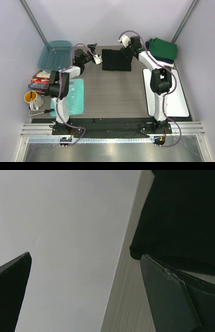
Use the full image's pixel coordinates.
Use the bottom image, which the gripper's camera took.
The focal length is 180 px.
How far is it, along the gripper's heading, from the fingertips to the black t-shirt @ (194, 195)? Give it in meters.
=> roughly 0.134m
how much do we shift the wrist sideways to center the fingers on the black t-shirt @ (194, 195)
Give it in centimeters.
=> right: 15.7cm
